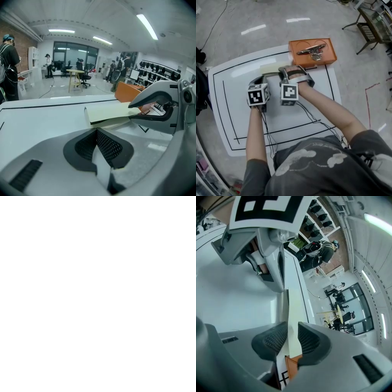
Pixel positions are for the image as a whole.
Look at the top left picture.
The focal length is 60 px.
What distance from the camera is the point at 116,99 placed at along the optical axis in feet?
0.902

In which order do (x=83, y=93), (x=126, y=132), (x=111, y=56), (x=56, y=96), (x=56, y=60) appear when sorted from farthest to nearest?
(x=111, y=56) → (x=56, y=60) → (x=83, y=93) → (x=56, y=96) → (x=126, y=132)

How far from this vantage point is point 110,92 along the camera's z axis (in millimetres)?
2525

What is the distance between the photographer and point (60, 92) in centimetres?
174.4

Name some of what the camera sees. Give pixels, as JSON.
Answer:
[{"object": "person", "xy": [7, 65]}, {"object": "case", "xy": [108, 112]}]

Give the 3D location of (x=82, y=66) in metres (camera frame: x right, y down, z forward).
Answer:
(-0.673, -1.406, 2.297)

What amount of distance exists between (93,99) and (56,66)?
4906mm

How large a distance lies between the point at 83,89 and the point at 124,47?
13.571ft

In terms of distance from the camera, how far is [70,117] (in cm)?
13.8

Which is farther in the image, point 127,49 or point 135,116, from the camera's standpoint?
point 127,49

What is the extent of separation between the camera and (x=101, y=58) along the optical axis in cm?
398.8

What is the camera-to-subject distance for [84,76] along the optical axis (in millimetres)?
2224

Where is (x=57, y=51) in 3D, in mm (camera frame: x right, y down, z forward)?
(-2852, -3306, 2887)

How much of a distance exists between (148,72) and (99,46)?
4.043 meters

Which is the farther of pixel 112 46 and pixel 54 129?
pixel 112 46

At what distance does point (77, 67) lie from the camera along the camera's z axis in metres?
2.087

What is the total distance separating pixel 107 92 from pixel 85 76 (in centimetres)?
111.8

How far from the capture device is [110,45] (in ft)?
11.411
